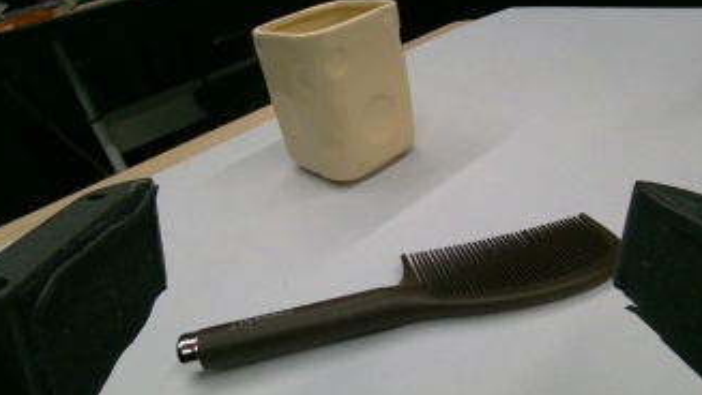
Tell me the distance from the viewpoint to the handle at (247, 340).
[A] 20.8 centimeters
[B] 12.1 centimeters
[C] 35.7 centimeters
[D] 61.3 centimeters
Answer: [A]
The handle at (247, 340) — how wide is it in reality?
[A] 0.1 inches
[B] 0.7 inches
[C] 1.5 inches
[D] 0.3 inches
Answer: [B]
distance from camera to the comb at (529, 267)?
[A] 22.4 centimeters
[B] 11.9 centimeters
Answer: [A]
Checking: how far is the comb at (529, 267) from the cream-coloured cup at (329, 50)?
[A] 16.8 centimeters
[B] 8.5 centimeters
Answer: [A]
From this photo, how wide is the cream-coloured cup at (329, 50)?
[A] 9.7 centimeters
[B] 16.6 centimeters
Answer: [A]
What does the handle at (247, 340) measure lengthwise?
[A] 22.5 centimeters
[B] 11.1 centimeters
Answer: [B]
